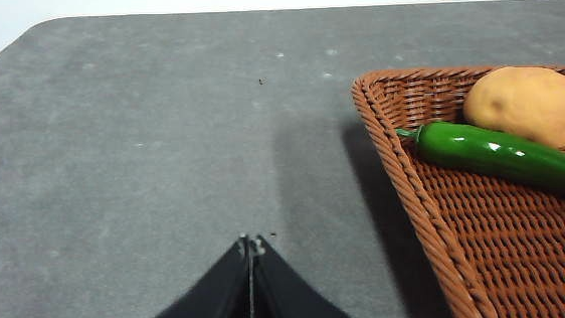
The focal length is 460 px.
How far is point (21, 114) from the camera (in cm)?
45.5
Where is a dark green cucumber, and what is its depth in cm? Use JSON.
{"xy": [485, 151], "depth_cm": 31.4}
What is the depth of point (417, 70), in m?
0.363
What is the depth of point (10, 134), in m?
0.422
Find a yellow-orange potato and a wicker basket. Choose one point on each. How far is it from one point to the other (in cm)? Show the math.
Yellow-orange potato: at (520, 102), depth: about 31.2 cm
Wicker basket: at (404, 169), depth: about 26.2 cm
Difference in the image plane: about 10.5 cm
Depth difference = 31.2 - 26.2 = 5.0 cm
Straight-line distance = sqrt(difference in the image plane^2 + depth difference^2) = sqrt(10.5^2 + 5.0^2) = 11.6 cm
